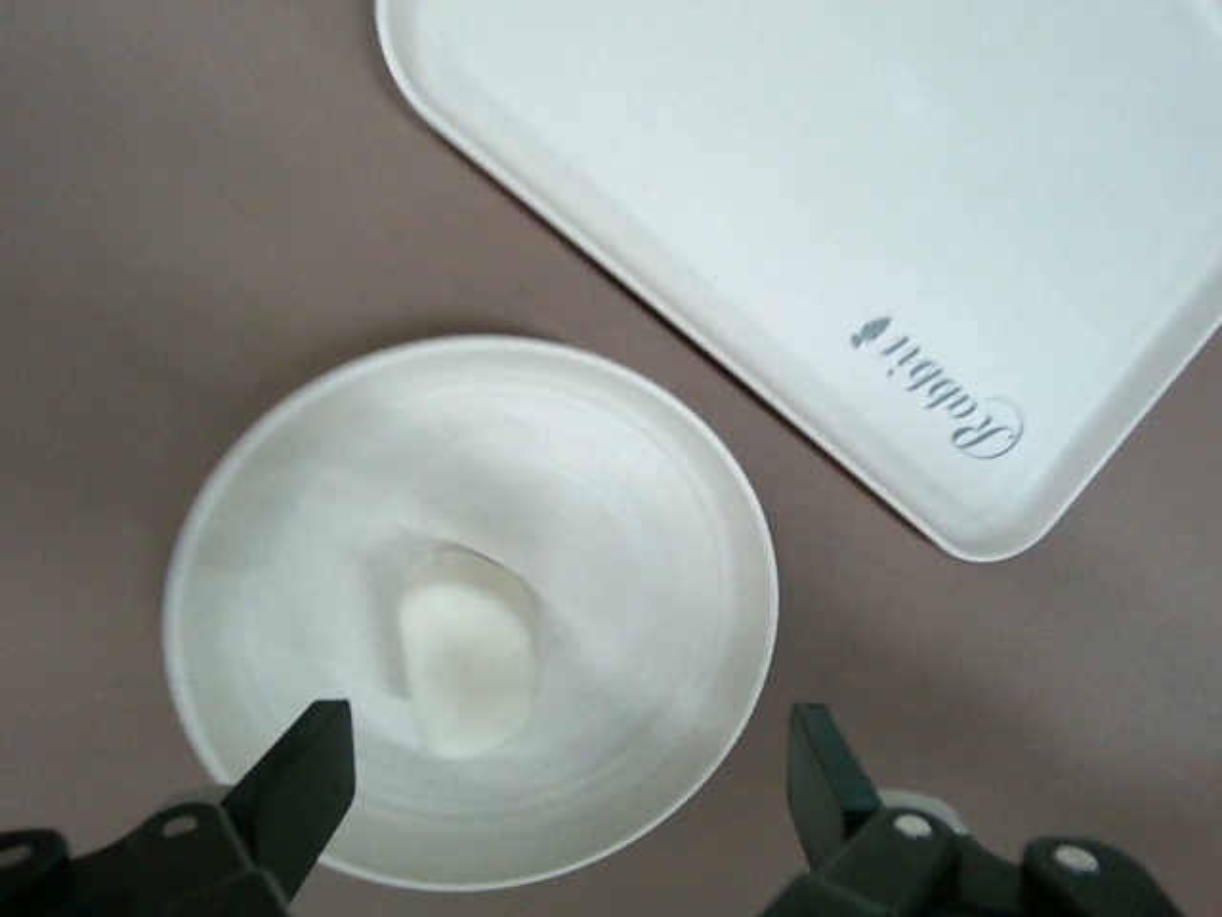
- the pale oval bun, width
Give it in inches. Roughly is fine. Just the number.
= 2
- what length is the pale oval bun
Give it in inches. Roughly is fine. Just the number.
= 3
